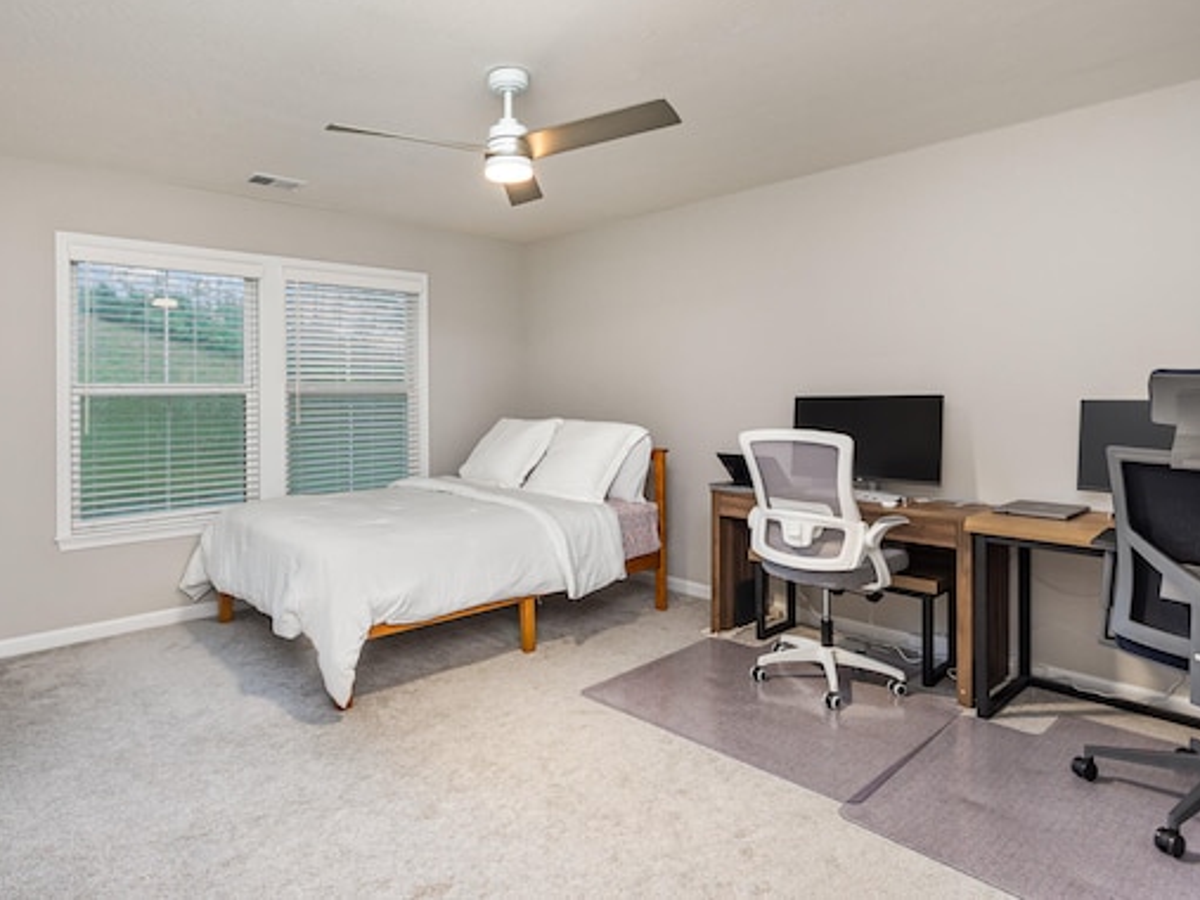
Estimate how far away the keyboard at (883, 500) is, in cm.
357.0
